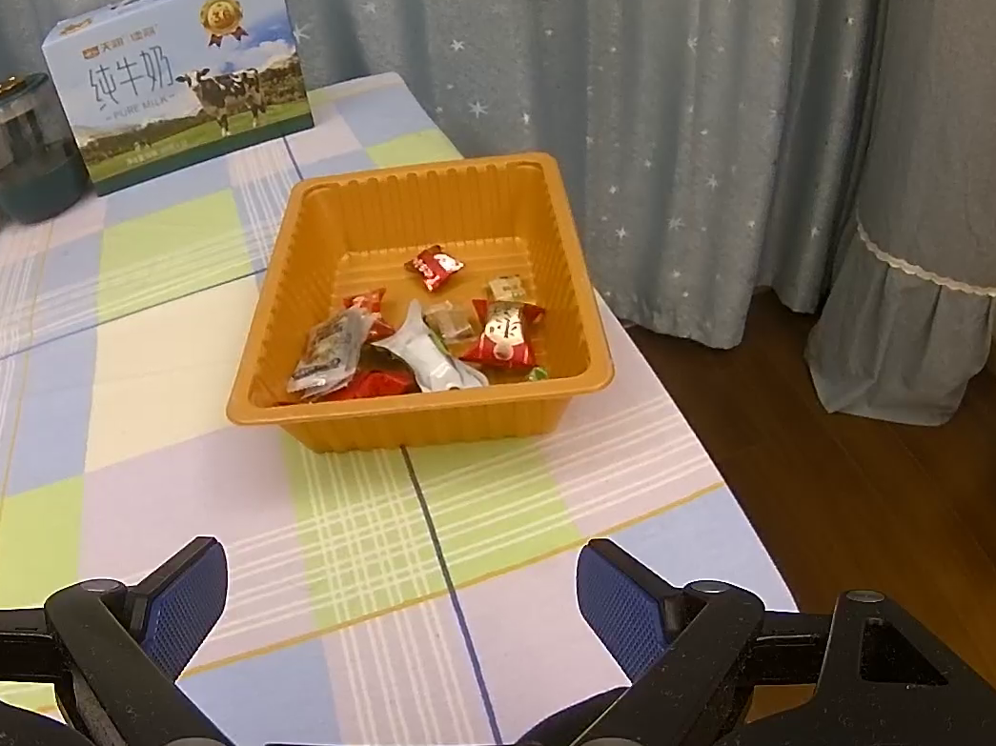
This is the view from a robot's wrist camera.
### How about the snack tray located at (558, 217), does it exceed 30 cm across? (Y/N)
N.

